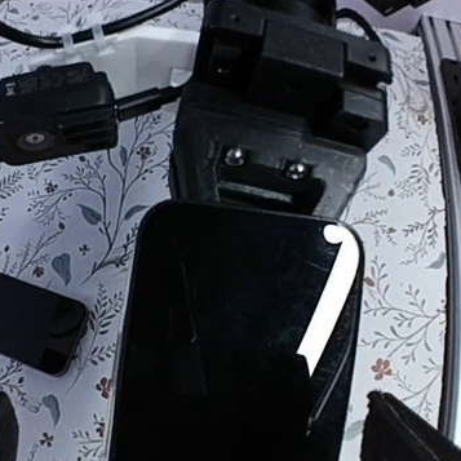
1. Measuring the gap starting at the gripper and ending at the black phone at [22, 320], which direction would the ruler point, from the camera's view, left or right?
Left
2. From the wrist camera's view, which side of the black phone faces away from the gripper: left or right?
Left
